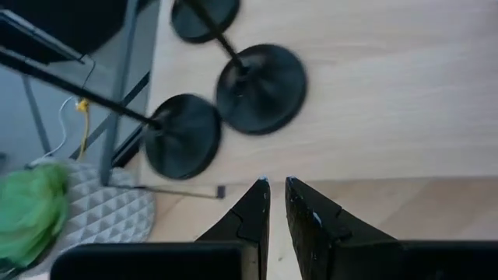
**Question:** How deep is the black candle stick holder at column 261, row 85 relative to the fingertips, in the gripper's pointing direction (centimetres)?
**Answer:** The black candle stick holder at column 261, row 85: 8.1 cm.

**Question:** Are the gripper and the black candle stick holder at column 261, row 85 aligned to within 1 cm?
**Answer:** nope

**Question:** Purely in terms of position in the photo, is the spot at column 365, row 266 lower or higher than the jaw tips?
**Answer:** The spot at column 365, row 266 is lower in the photo.

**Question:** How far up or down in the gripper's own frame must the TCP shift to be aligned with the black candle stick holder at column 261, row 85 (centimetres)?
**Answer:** You'd move 3.3 cm up.

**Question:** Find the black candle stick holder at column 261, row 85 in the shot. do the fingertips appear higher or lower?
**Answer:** In the shot, the fingertips appear lower than the black candle stick holder at column 261, row 85.

